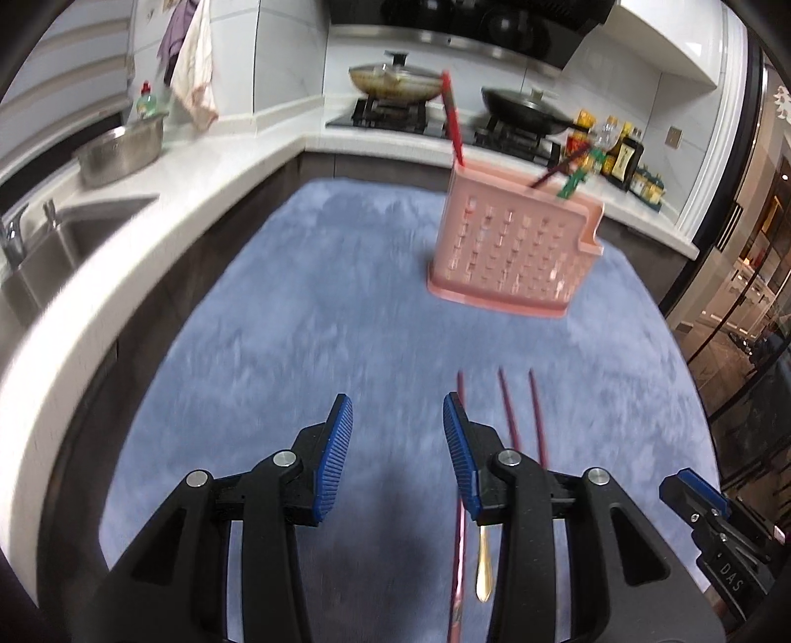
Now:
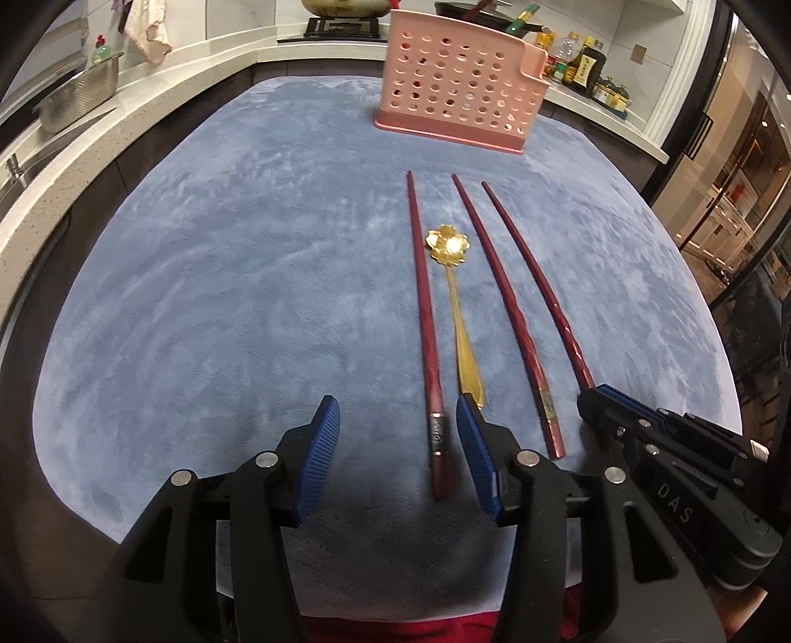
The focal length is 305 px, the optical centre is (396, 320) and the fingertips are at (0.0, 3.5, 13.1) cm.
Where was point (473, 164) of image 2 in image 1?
[518, 346]
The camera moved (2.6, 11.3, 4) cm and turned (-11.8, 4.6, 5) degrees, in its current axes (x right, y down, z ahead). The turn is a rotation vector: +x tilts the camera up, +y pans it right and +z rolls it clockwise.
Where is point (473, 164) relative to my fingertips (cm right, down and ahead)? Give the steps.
Match in image 1: (518, 346)
Lens distortion: too large to triangulate
Depth by eye ~ 27.4 cm
Right of the camera ~ 7.8 cm
Down from the camera ~ -15.9 cm
Offset = (right, down, depth) - fingertips = (7.8, -15.9, 27.4) - (0.0, 3.5, 13.1) = (7.8, -19.4, 14.3) cm
Would the fingertips close on that exact spot? no
